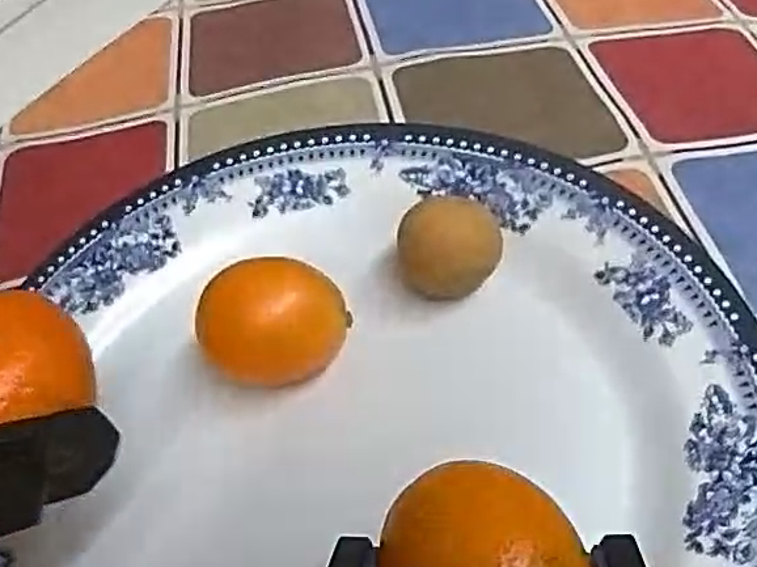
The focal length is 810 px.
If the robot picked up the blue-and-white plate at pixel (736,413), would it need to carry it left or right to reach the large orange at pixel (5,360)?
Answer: Left.
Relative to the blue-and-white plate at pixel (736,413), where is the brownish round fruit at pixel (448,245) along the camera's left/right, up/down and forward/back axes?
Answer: Left: 2.7 inches / up: 1.6 inches / forward: 0.8 inches.
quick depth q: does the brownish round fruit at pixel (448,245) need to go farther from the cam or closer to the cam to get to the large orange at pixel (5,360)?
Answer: Closer.
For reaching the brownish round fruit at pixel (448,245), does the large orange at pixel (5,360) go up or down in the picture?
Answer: Up.
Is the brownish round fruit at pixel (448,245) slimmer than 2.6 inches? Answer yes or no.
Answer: Yes.
